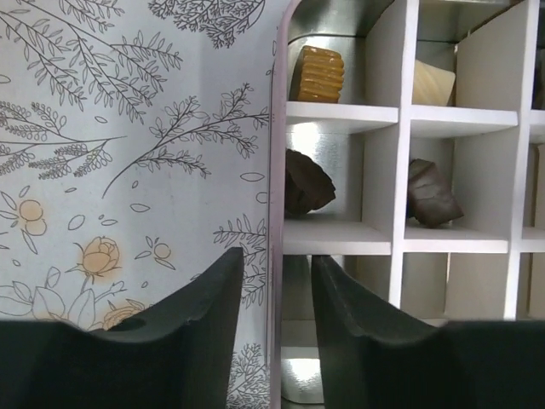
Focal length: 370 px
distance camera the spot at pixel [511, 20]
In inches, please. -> Around 5.3 inches.
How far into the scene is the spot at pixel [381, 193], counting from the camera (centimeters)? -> It's roughly 14.5 centimeters from the lens.
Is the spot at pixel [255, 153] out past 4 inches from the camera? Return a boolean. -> true
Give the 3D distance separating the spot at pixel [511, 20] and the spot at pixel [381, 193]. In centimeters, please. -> Approximately 8.1 centimeters.
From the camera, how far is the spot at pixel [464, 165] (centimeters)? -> Roughly 16.5 centimeters from the viewpoint.
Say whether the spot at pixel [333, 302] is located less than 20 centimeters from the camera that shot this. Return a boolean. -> true
